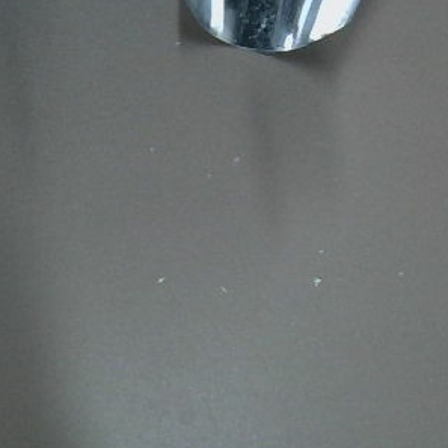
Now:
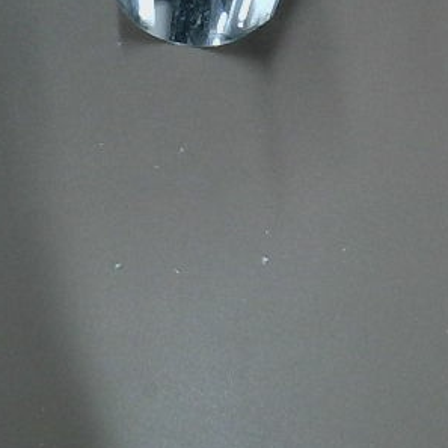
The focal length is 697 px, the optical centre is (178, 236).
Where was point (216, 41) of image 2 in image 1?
[284, 46]
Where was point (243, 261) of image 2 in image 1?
[295, 281]
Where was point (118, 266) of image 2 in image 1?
[162, 280]
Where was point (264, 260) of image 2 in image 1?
[316, 281]
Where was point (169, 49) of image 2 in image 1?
[230, 52]
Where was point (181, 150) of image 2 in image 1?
[236, 159]
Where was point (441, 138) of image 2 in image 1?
out of view
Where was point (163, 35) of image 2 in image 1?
[229, 39]
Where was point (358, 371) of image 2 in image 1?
[409, 403]
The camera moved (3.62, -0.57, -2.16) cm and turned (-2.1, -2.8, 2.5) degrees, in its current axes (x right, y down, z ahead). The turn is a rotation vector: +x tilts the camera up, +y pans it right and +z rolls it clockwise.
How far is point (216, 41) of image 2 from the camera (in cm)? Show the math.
In image 1: (284, 46)
Lens distortion: small
With the camera's turn undone = (284, 46) rotated by (2.1, 2.8, -2.5) degrees = (311, 11)
Disparity in x = 311 − 216 = 95 px
Pixels from centre = 311 − 178 = 133 px
Depth = (focal length × move right − pixels from centre × move ahead) / disparity = (697 × 3.62 − 133 × (-2.16)) / 95 = (2523.14 − (-287.28)) / 95 = 2810.42 / 95 = 29.6 cm
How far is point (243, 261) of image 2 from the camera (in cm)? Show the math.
In image 1: (295, 281)
Lens distortion: small
With the camera's turn undone = (295, 281) rotated by (2.1, 2.8, -2.5) degrees = (331, 250)
Disparity in x = 331 − 243 = 88 px
Pixels from centre = 331 − 178 = 153 px
Depth = (focal length × move right − pixels from centre × move ahead) / disparity = (697 × 3.62 − 153 × (-2.16)) / 88 = (2523.14 − (-330.48)) / 88 = 2853.62 / 88 = 32.4 cm
